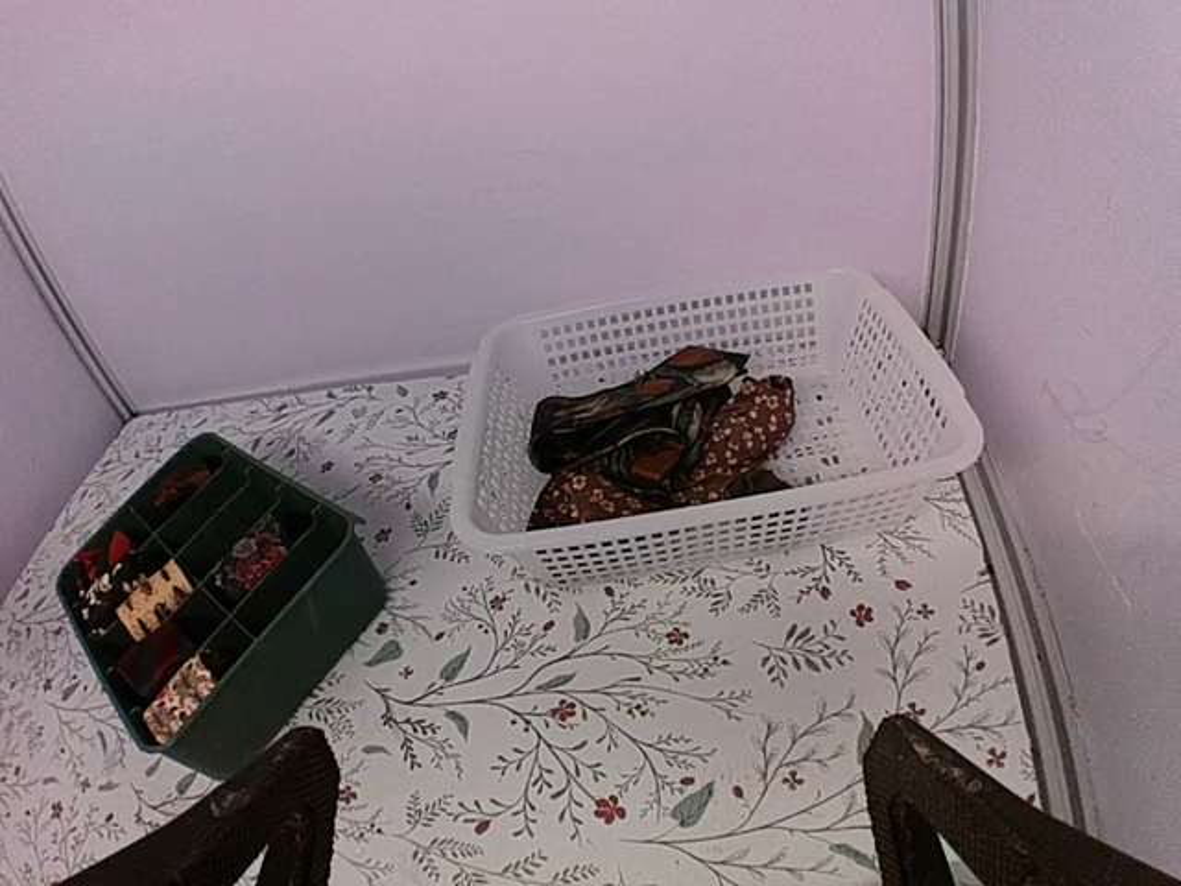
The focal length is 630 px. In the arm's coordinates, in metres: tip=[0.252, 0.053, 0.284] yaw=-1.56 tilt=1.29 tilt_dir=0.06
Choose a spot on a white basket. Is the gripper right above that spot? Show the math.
White basket: at (888, 425)
Spot straight below the gripper: below the picture
Gap right in the picture ≈ 0.190 m
Gap up in the picture ≈ 0.314 m
Picture right, in the arm's axes = (cos(yaw), sin(yaw)) = (cos(-1.56), sin(-1.56)) = (0.011, -1.000)
Picture up, in the arm's axes = (-sin(yaw), cos(yaw)) = (1.000, 0.011)
Move = gap right * picture right + gap up * picture up = 0.190 * (0.011, -1.000) + 0.314 * (1.000, 0.011) = (0.316, -0.187) m
Goal = tip + move = (0.252, 0.053) + (0.316, -0.187) = (0.568, -0.134) m
Distance to move = sqrt(0.316^2 + (-0.187)^2) = 0.367 m
Lined up (within 0.02 m)? 0.367 >= 0.02, so no
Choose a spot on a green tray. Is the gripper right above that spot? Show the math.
Green tray: at (277, 641)
Spot straight below the gripper: below the picture
Gap right in the picture ≈ -0.263 m
Gap up in the picture ≈ 0.160 m
Picture right, in the arm's axes = (cos(yaw), sin(yaw)) = (cos(-1.56), sin(-1.56)) = (0.011, -1.000)
Picture up, in the arm's axes = (-sin(yaw), cos(yaw)) = (1.000, 0.011)
Move = gap right * picture right + gap up * picture up = -0.263 * (0.011, -1.000) + 0.160 * (1.000, 0.011) = (0.157, 0.265) m
Goal = tip + move = (0.252, 0.053) + (0.157, 0.265) = (0.409, 0.318) m
Distance to move = sqrt(0.157^2 + 0.265^2) = 0.308 m
Lined up (within 0.02 m)? 0.308 >= 0.02, so no
